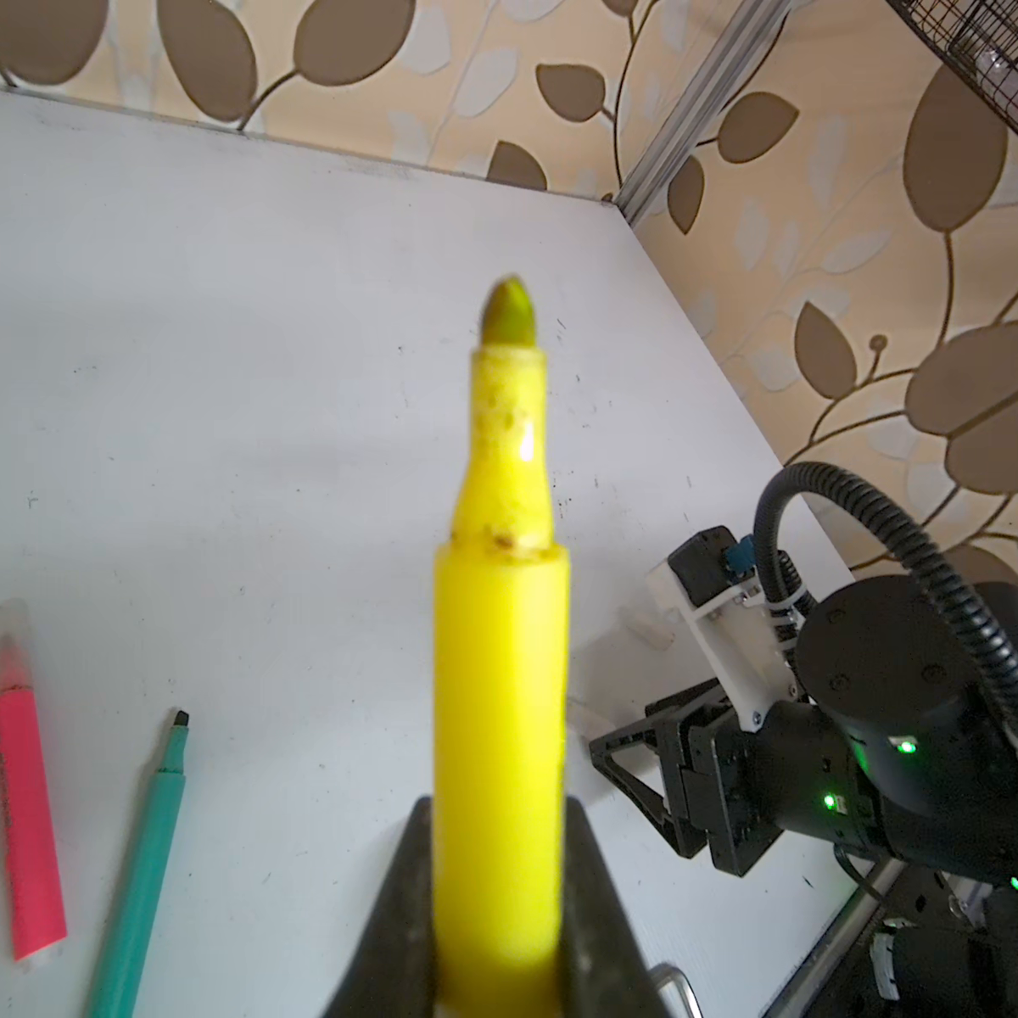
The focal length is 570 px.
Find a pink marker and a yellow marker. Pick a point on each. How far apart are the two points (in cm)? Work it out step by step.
Pink marker: pixel (21, 772), depth: about 22.8 cm
Yellow marker: pixel (502, 560), depth: about 5.8 cm
Gap across the image: about 21.4 cm
Depth gap = 22.8 - 5.8 = 17.0 cm
Straight-line distance = sqrt(gap across the image^2 + depth gap^2) = sqrt(21.4^2 + 17.0^2) = 27.3 cm
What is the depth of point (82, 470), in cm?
30.3
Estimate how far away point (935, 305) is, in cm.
56.8
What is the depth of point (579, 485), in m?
0.47
